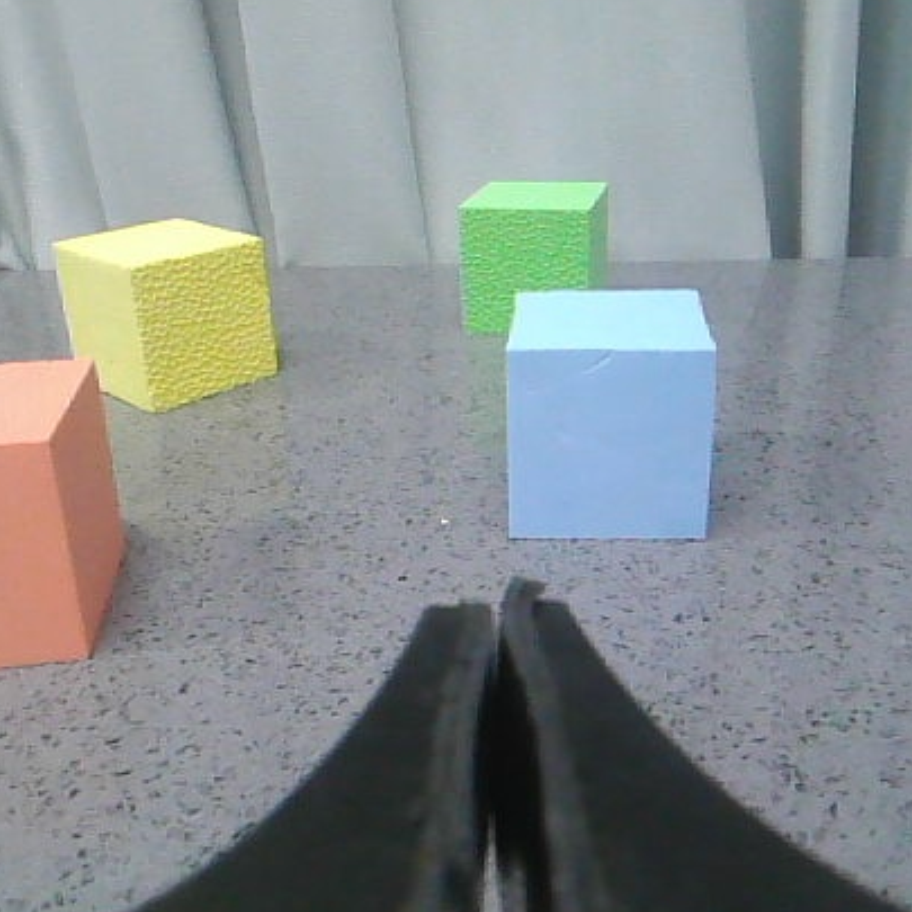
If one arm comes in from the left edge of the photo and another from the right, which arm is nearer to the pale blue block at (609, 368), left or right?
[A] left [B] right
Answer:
[B] right
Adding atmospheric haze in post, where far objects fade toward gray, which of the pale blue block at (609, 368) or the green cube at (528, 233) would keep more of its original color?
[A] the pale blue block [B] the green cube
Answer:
[A] the pale blue block
